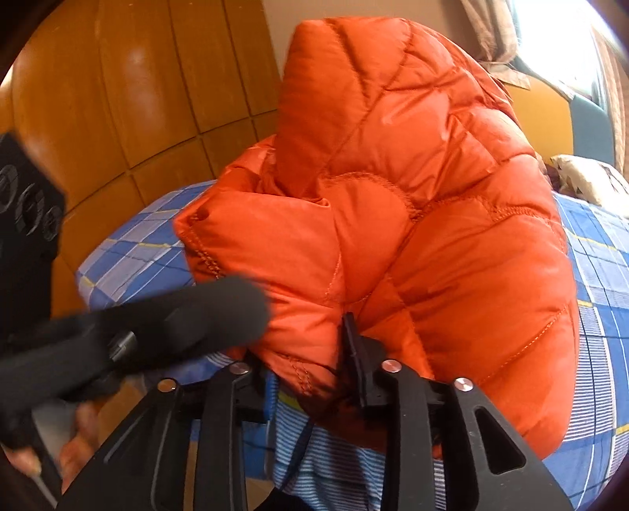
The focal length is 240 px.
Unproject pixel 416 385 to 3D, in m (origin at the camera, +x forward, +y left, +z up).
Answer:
(0.067, -0.033, -0.040)

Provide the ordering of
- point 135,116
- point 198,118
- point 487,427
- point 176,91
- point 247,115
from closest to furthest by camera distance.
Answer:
point 487,427
point 135,116
point 176,91
point 198,118
point 247,115

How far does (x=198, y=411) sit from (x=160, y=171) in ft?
3.397

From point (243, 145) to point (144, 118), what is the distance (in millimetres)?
572

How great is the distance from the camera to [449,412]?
60 mm

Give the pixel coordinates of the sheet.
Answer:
[598, 275]

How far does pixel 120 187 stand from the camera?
2.176 ft

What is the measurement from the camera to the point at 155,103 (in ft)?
2.218

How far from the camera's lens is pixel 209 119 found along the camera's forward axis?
0.930m

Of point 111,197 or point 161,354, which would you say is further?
point 111,197

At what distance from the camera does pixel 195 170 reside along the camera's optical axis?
0.943m

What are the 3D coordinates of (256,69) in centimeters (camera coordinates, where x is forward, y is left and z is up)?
(106.0, 34.0, 113.2)

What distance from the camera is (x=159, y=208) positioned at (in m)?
0.631

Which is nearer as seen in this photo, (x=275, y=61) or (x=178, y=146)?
(x=178, y=146)

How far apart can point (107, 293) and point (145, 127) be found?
761 mm

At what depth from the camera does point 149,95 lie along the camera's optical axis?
24.93 inches

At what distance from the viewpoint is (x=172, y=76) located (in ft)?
2.243

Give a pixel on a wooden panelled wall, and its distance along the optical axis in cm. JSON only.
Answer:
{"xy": [138, 98], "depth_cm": 60.0}

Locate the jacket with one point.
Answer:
(413,197)

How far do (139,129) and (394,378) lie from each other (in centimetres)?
108.3

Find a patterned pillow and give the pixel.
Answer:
(590, 181)
